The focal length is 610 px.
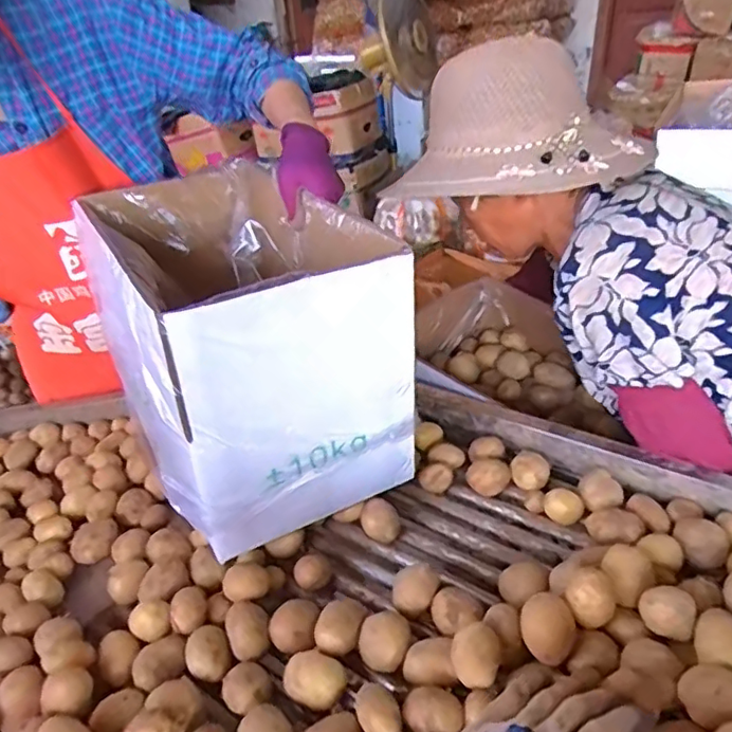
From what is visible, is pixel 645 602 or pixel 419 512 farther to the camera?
pixel 419 512

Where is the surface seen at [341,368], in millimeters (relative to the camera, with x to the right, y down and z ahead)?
(-25, 3, 607)

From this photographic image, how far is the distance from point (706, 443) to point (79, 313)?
88.6 centimetres

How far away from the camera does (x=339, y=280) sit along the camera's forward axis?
54.8 centimetres

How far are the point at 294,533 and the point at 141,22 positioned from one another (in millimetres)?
699

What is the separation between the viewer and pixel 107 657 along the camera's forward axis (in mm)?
609

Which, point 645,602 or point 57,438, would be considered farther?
point 57,438

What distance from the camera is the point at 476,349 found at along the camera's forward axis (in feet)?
3.59

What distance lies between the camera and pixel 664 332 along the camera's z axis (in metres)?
0.64

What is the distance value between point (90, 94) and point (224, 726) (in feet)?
2.75

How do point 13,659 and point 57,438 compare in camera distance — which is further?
point 57,438

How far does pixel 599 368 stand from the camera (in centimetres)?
68.5

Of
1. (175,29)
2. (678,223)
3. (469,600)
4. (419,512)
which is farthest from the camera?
(175,29)

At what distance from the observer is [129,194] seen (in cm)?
85.9

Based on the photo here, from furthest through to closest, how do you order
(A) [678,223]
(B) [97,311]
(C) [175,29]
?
(B) [97,311] > (C) [175,29] > (A) [678,223]

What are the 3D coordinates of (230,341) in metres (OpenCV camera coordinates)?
(-0.119, -0.022, 0.533)

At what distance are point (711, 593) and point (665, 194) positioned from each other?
0.41 metres

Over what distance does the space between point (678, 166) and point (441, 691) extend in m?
1.86

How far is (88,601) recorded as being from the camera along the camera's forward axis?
27.94 inches

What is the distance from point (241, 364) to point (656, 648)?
1.394 ft

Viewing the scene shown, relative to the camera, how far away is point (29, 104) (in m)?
0.87

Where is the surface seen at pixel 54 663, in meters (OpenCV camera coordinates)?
(-0.294, 0.281, 0.578)

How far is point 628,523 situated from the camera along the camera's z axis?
0.64 metres
